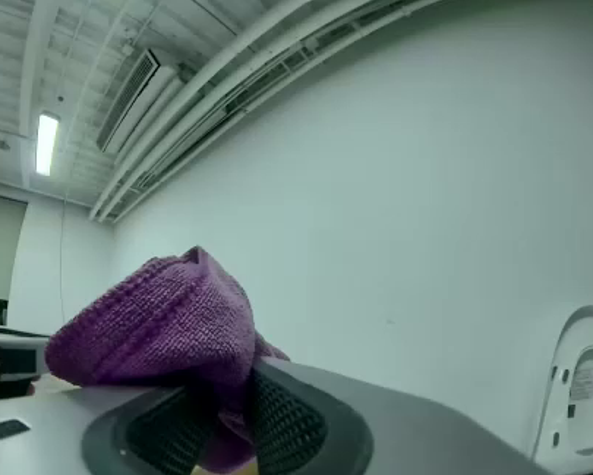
- For my depth test, please say which of the surface at (x=214, y=233) and the bunched purple cloth at (x=157, y=317) is the farther object.
- The surface at (x=214, y=233)
- How far does the camera sit from the surface at (x=151, y=175)? Roughly is fine.
- 2.0m
- Who is nearer to the camera, the surface at (x=155, y=340) or the surface at (x=262, y=176)?
- The surface at (x=155, y=340)
- distance from camera to the surface at (x=224, y=112)? Roughly is fine.
- 1.5m
- Could you figure out which of the surface at (x=104, y=244) and the surface at (x=387, y=245) is farther away?
- The surface at (x=104, y=244)
